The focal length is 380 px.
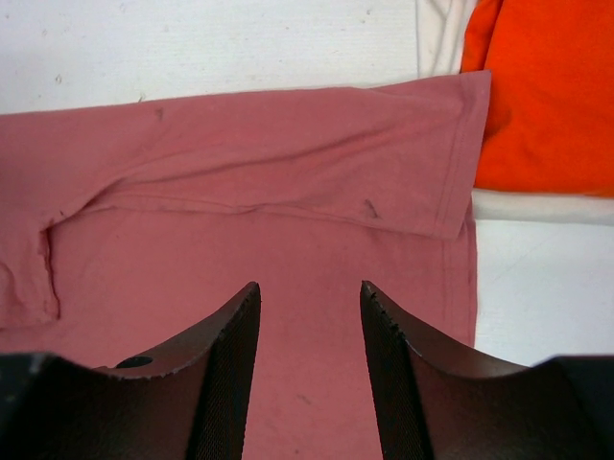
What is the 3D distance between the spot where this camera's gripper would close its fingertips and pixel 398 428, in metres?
0.072

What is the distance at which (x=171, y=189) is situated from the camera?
350 millimetres

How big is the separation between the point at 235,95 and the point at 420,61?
0.163m

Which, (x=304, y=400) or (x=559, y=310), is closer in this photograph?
(x=559, y=310)

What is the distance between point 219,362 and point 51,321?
15.60 inches

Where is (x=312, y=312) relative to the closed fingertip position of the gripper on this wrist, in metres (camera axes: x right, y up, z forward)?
(-0.001, -0.052, 0.194)

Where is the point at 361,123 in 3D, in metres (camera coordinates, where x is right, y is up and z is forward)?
(0.037, 0.089, 0.297)

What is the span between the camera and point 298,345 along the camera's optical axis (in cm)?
34.7

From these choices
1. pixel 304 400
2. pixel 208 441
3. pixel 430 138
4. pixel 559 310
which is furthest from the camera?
pixel 304 400

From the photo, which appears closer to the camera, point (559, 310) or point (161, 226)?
point (559, 310)

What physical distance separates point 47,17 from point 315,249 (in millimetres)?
344

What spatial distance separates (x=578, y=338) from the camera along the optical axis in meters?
0.313

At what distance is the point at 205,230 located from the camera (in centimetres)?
35.2

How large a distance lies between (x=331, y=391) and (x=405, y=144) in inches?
8.96

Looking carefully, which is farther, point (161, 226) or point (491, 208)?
point (161, 226)

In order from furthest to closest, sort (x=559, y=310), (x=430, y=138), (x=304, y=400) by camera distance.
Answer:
(x=304, y=400)
(x=559, y=310)
(x=430, y=138)

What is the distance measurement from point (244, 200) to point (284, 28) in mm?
157

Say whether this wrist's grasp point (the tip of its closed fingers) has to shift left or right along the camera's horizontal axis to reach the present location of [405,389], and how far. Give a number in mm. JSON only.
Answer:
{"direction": "right", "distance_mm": 20}

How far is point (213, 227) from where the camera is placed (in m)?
0.350

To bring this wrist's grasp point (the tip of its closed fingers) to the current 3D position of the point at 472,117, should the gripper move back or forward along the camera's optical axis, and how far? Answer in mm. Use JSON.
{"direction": "forward", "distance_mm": 105}

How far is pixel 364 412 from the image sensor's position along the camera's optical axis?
343 millimetres

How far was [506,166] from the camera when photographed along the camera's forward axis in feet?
0.842

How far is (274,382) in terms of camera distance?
0.353m

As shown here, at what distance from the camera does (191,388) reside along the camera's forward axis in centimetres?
6.4

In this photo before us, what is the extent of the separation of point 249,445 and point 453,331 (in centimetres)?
22.1

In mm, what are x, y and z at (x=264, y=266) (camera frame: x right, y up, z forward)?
(-46, -28, 347)

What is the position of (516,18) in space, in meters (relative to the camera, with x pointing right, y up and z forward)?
(0.139, 0.150, 0.257)
